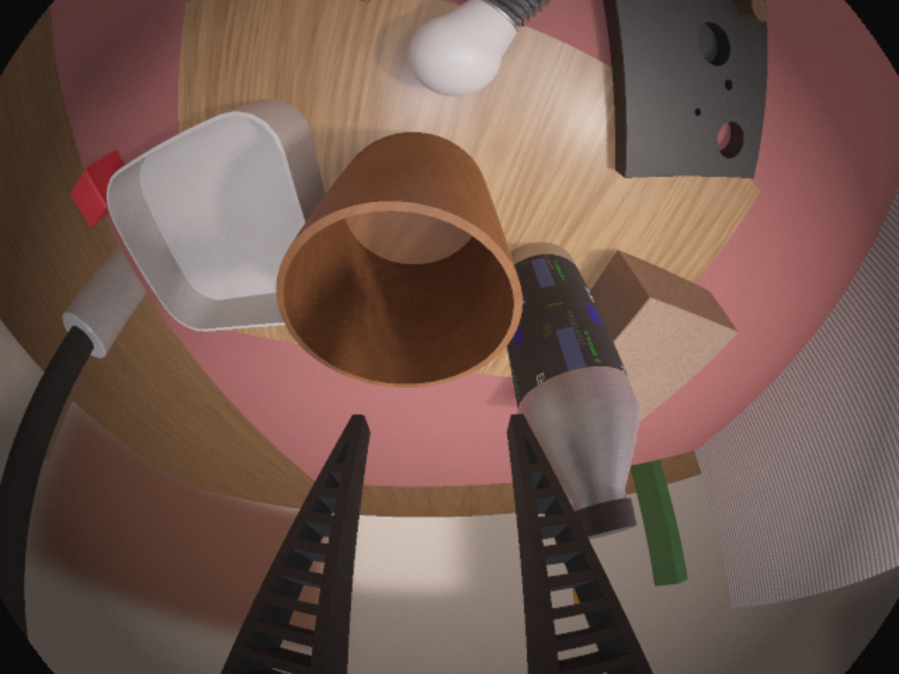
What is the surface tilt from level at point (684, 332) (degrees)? 0
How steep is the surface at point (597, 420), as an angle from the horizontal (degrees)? 63
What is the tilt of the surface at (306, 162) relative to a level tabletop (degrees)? 90
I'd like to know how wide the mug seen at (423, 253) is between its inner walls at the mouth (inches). 3
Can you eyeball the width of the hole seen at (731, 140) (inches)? 1
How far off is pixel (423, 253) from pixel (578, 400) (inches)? 5
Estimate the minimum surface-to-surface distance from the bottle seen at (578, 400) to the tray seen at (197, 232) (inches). 4
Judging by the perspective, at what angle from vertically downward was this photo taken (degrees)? 48
